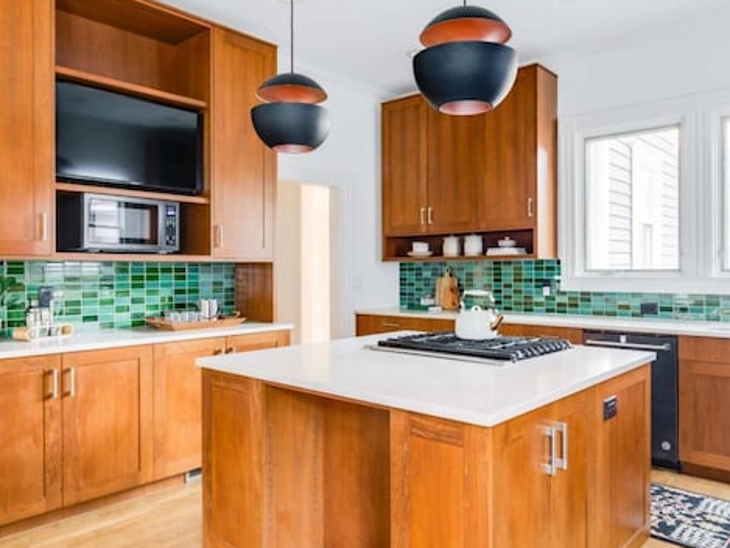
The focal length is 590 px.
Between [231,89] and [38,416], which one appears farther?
[231,89]

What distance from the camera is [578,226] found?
4.21 metres

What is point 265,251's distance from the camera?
3904 millimetres

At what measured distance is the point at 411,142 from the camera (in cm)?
486

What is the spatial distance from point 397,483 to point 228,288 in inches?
109

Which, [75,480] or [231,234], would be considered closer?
[75,480]

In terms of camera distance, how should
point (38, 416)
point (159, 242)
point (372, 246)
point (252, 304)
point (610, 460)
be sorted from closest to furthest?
1. point (610, 460)
2. point (38, 416)
3. point (159, 242)
4. point (252, 304)
5. point (372, 246)

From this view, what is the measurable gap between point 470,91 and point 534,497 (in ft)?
3.79

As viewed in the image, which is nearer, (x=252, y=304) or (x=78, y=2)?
(x=78, y=2)

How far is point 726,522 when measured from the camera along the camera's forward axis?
2.76m

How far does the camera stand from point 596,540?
200 centimetres

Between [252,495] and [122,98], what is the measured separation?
2261 mm

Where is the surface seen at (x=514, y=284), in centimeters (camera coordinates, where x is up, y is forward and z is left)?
(-8, 460, -117)

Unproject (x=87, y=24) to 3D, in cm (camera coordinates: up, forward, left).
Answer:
(143, 347, 158)

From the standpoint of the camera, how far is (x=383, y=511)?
2.19 metres

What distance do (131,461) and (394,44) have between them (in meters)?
3.06

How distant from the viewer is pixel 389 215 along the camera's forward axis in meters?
5.07

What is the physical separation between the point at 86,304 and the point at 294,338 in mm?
2491

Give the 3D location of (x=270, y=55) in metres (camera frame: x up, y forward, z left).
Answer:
(1.42, 3.86, 0.61)

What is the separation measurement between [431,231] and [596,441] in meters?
2.94

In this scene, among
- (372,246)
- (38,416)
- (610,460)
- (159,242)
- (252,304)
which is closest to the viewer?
(610,460)

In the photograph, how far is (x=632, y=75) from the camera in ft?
12.9

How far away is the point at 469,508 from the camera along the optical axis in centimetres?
153
